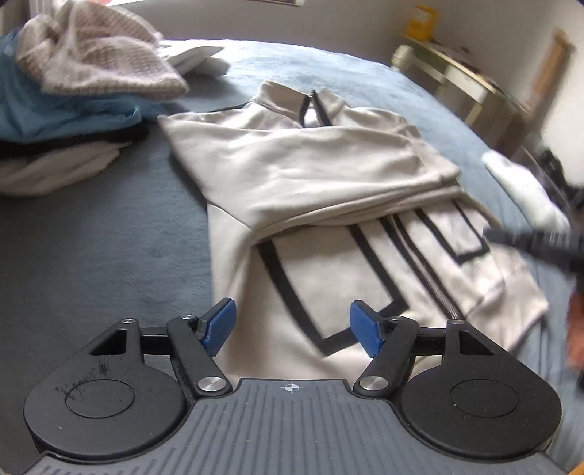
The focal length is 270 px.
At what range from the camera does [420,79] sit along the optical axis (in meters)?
1.380

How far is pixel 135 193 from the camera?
26.2 centimetres

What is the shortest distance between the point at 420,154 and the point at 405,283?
277 millimetres

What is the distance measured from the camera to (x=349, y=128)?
1.313 feet

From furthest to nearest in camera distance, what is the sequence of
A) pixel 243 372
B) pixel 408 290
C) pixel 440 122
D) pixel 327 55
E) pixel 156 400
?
pixel 327 55
pixel 440 122
pixel 408 290
pixel 243 372
pixel 156 400

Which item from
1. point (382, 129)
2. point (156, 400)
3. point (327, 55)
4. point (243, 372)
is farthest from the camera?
point (327, 55)

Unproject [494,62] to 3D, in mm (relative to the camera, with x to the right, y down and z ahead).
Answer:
(1351, -1192, 1148)

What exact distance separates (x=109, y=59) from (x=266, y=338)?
456 millimetres

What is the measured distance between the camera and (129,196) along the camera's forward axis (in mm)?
258

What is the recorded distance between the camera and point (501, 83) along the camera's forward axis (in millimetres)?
1174

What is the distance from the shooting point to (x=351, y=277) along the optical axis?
0.260 meters

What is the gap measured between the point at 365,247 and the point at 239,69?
0.525 meters

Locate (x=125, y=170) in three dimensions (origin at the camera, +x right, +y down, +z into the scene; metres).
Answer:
(-0.202, -0.085, 0.280)

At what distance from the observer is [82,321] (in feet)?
0.564

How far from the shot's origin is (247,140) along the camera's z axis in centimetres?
32.3

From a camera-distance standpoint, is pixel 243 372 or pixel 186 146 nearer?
pixel 243 372

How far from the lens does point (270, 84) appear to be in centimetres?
40.9

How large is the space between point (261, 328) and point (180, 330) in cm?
13.1

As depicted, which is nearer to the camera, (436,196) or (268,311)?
(268,311)

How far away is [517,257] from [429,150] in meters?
0.253

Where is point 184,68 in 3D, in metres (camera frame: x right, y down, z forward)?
(-0.210, -0.335, 0.425)

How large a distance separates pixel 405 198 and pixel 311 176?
13.3 centimetres

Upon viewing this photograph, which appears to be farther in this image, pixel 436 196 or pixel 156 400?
pixel 436 196
